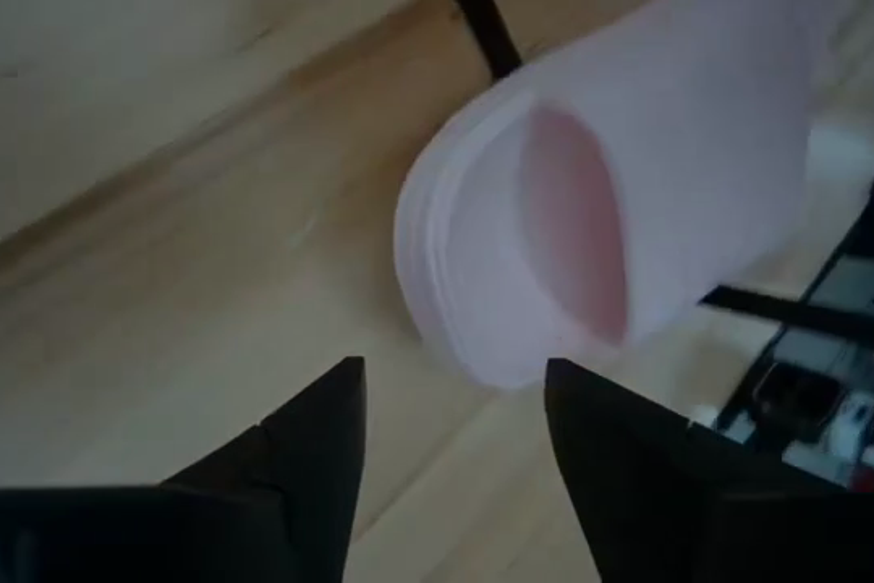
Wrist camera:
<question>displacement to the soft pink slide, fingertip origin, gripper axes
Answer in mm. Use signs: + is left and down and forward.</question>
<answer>[-43, -38, 40]</answer>
